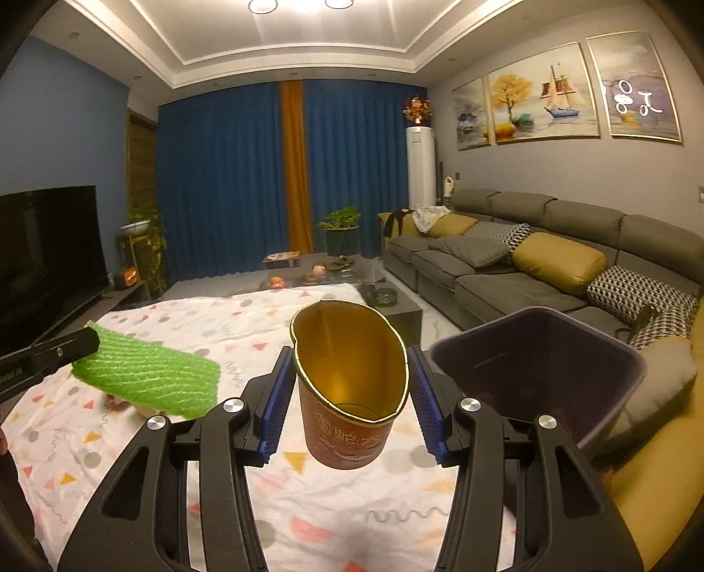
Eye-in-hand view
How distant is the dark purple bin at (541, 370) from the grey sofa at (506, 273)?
1.39 m
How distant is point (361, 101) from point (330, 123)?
0.53 m
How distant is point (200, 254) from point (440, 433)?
3.58 m
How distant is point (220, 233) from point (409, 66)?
3.17 m
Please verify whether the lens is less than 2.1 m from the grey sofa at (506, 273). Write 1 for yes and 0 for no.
1
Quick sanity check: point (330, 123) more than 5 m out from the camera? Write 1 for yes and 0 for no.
0
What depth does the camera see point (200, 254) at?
3.05 m
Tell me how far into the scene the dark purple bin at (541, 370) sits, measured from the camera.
0.35 m
